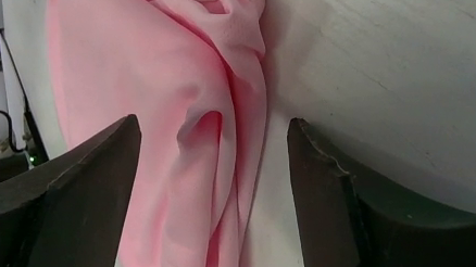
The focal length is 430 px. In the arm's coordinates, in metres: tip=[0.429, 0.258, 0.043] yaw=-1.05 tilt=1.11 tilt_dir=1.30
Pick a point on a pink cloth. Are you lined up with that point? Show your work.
Pink cloth: at (155, 39)
Where the gripper would land if lowered straight down: (242, 120)
Gap right in the image: about -0.049 m
Gap up in the image: about 0.027 m
Image right, in the arm's axes = (cos(yaw), sin(yaw)) = (cos(-1.05), sin(-1.05)) = (0.498, -0.867)
Image up, in the arm's axes = (-sin(yaw), cos(yaw)) = (0.867, 0.498)
Move = gap right * image right + gap up * image up = -0.049 * (0.498, -0.867) + 0.027 * (0.867, 0.498) = (-0.001, 0.056) m
Goal = tip + move = (0.429, 0.258) + (-0.001, 0.056) = (0.428, 0.314) m
Distance to move = sqrt((-0.001)^2 + 0.056^2) = 0.056 m
Lined up (within 0.02 m)? 0.056 >= 0.02, so no
